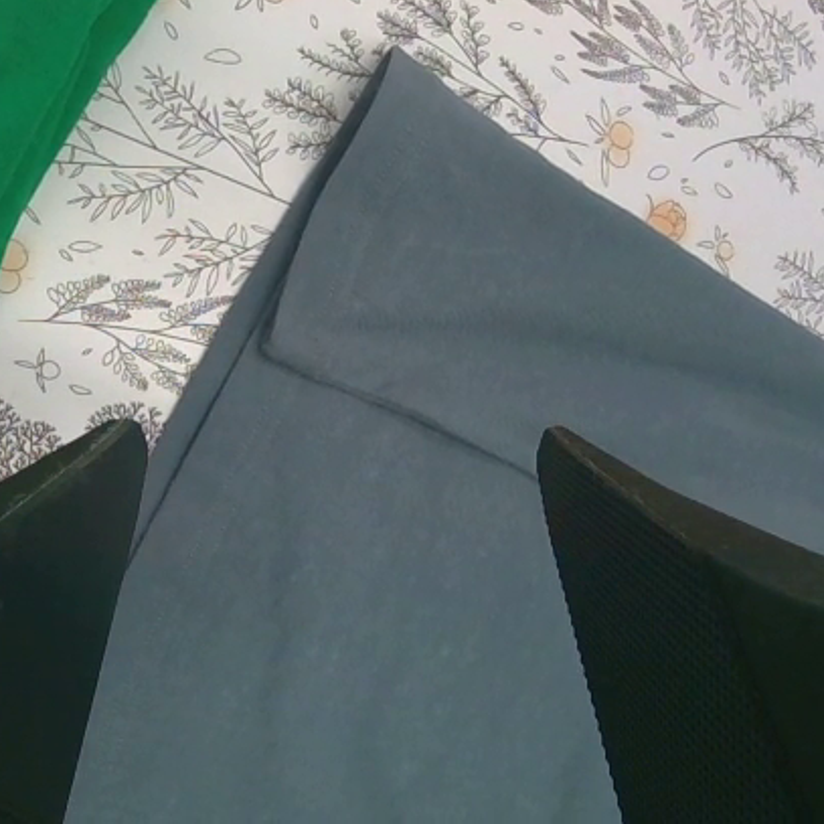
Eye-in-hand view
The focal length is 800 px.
Find the left/right offset of the floral-patterned table cloth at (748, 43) relative to the tips of the gripper.
right by 0.162m

Would the hand remain short of the floral-patterned table cloth following a 0.5m forward move along its axis? (Y/N)
N

